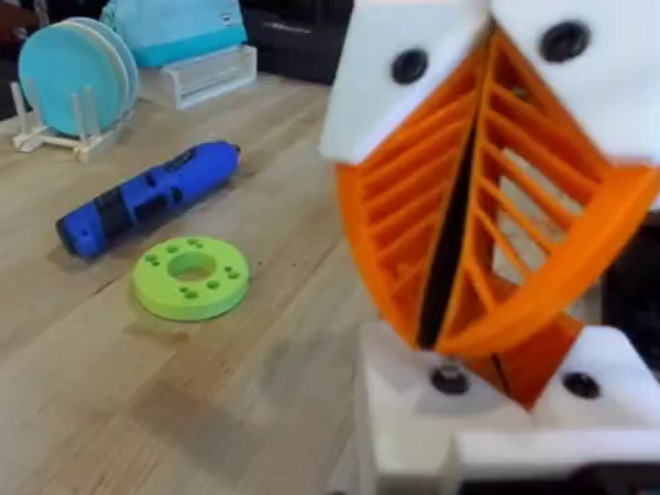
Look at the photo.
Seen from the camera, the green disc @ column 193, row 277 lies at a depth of 0.415 m.
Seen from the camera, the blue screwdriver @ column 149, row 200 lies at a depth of 0.454 m.
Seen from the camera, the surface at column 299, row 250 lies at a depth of 0.468 m.
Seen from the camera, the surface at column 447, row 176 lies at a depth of 0.148 m.
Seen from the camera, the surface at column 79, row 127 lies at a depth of 0.559 m.
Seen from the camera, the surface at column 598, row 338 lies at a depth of 0.131 m.
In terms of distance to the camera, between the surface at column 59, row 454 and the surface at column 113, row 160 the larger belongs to the surface at column 113, row 160.
